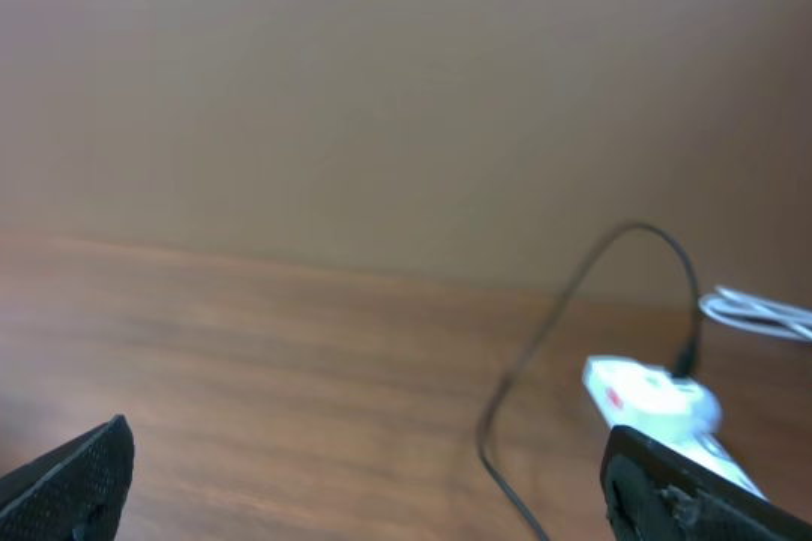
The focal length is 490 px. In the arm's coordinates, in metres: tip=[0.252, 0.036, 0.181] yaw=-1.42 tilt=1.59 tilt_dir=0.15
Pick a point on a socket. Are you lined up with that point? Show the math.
Socket: pixel (651, 398)
Going straight down, the gripper lands: below the picture
Gap right in the picture ~ 0.205 m
Gap up in the picture ~ 0.202 m
Picture right, in the arm's axes = (cos(yaw), sin(yaw)) = (cos(-1.42), sin(-1.42)) = (0.150, -0.989)
Picture up, in the arm's axes = (-sin(yaw), cos(yaw)) = (0.989, 0.150)
Move = gap right * picture right + gap up * picture up = 0.205 * (0.150, -0.989) + 0.202 * (0.989, 0.150) = (0.231, -0.172) m
Goal = tip + move = (0.252, 0.036) + (0.231, -0.172) = (0.483, -0.136) m
Length of the move = sqrt(0.231**2 + (-0.172)**2) = 0.288 m
Lined up (within 0.02 m)? 0.288 >= 0.02, so no
